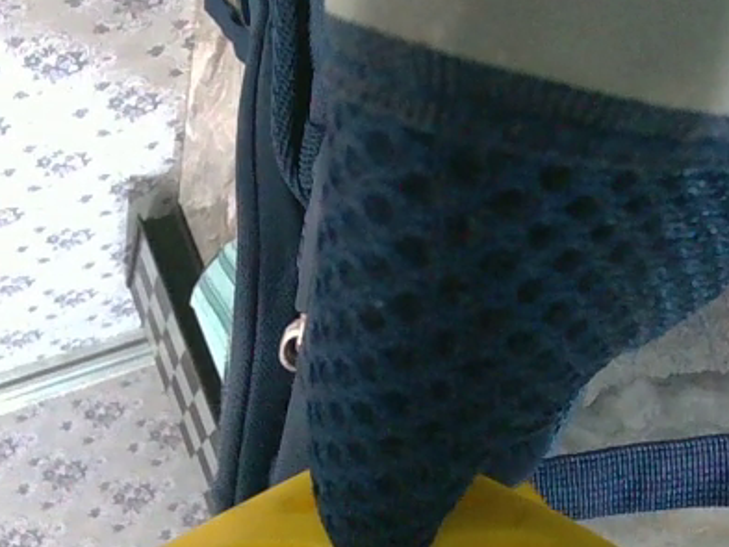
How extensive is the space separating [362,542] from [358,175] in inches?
1.41

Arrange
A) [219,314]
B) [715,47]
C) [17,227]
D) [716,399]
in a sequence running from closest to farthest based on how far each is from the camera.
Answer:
[715,47] < [716,399] < [219,314] < [17,227]

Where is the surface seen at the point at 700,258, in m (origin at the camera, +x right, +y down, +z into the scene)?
(0.030, -0.001, 0.065)

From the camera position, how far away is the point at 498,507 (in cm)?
7.9

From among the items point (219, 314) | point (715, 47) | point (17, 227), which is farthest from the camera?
point (17, 227)

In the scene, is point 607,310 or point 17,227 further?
point 17,227

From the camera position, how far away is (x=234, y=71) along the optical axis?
0.510 meters

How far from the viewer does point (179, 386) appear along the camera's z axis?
753 millimetres

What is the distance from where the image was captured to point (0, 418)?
0.899 m

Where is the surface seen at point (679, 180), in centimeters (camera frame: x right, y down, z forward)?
(2.6, -0.8, 5.8)

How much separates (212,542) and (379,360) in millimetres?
27

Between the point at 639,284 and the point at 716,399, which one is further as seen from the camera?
the point at 716,399

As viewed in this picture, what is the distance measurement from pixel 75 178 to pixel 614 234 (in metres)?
0.699

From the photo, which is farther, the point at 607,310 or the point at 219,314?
the point at 219,314

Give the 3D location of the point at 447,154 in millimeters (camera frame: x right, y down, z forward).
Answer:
(6, -9, 55)

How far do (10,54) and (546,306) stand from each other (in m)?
0.587

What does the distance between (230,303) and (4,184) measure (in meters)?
0.281

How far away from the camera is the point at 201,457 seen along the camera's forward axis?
0.753 m

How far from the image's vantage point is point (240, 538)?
0.074m

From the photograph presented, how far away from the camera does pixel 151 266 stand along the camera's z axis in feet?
2.354

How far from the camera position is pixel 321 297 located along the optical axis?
0.065m

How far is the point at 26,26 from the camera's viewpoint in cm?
53.2
